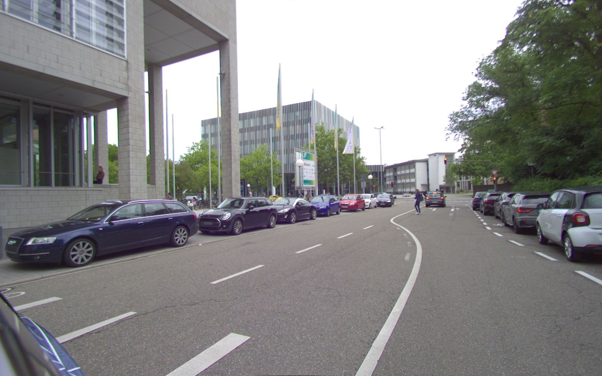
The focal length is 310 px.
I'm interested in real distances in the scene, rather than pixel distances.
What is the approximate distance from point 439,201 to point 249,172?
35.6m

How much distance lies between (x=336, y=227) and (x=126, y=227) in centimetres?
918

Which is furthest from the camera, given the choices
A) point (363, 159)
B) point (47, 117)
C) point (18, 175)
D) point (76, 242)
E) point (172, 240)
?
point (363, 159)

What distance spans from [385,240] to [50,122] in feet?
47.2

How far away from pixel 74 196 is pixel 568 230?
1482cm

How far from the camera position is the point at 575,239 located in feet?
20.8

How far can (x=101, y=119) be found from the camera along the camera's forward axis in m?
20.7

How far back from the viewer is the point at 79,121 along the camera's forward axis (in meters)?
11.7

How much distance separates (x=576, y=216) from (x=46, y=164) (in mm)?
15352

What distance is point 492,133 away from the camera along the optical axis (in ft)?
84.9

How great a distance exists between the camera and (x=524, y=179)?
1002 inches

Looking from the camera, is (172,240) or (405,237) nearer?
(172,240)

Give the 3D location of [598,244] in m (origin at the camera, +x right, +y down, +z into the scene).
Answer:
(5.88, 1.09, 6.10)

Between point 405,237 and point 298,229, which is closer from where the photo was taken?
point 405,237

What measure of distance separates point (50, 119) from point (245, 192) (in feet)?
38.0

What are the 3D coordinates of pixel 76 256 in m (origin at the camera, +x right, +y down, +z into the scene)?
(-4.93, 1.51, 7.02)

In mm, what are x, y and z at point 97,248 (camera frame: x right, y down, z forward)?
(-4751, 1430, 7461)

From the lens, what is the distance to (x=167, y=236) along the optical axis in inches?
367

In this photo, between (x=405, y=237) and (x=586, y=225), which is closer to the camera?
(x=586, y=225)

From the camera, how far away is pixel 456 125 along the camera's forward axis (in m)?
32.4

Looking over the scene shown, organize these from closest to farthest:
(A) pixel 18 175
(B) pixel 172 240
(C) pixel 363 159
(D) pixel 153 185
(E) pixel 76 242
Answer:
(E) pixel 76 242, (B) pixel 172 240, (A) pixel 18 175, (D) pixel 153 185, (C) pixel 363 159

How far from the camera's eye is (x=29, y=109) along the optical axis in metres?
10.4

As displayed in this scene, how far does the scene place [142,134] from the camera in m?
11.1
